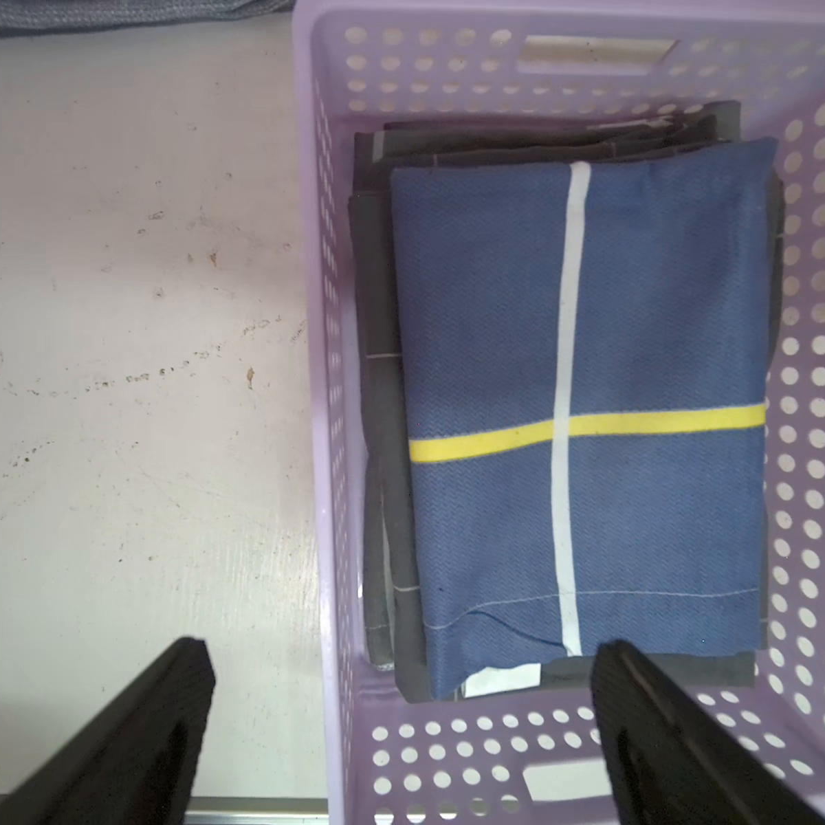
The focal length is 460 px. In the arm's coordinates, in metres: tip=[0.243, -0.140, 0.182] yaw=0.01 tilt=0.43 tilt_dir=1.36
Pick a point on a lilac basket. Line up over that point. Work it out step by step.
Lilac basket: pixel (812, 61)
Where the gripper would land: (371, 508)
Gap right in the picture ≈ 0.196 m
Gap up in the picture ≈ 0.188 m
Picture right, in the arm's axes = (cos(yaw), sin(yaw)) = (cos(0.01), sin(0.01)) = (1.000, 0.010)
Picture up, in the arm's axes = (-sin(yaw), cos(yaw)) = (-0.010, 1.000)
Move = gap right * picture right + gap up * picture up = 0.196 * (1.000, 0.010) + 0.188 * (-0.010, 1.000) = (0.194, 0.190) m
Goal = tip + move = (0.243, -0.140) + (0.194, 0.190) = (0.437, 0.050) m
Distance to move = sqrt(0.194^2 + 0.190^2) = 0.272 m
Already lined up (within 0.02 m)? 0.272 >= 0.02, so no
